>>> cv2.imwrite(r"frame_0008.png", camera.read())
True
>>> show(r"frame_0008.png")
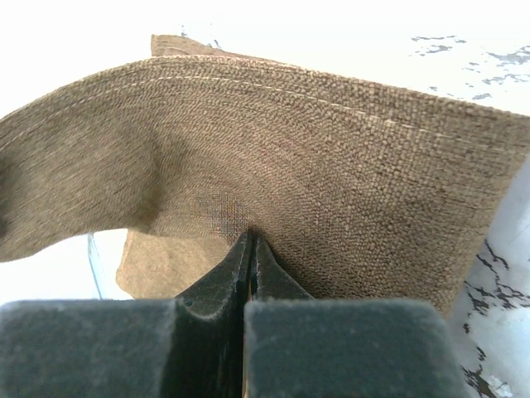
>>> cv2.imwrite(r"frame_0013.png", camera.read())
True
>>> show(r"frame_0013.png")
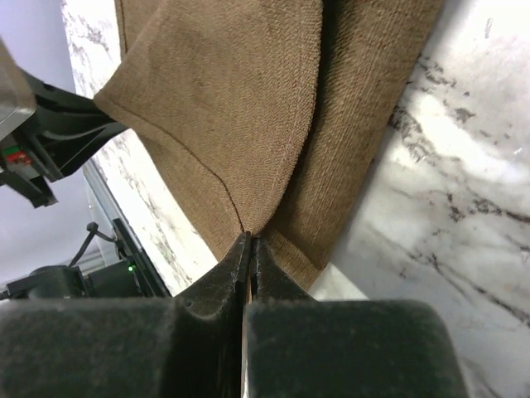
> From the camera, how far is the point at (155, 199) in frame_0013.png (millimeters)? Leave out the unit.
326
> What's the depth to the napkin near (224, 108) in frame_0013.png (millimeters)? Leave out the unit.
164
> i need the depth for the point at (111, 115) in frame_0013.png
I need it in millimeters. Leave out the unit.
237
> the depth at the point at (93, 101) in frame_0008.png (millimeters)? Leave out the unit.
108
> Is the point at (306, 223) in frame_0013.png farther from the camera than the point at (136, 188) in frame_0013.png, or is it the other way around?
point at (136, 188) in frame_0013.png
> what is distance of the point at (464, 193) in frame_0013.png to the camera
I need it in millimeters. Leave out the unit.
94
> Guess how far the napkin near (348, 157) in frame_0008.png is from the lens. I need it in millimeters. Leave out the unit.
90
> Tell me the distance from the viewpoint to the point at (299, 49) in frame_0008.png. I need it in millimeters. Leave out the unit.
132
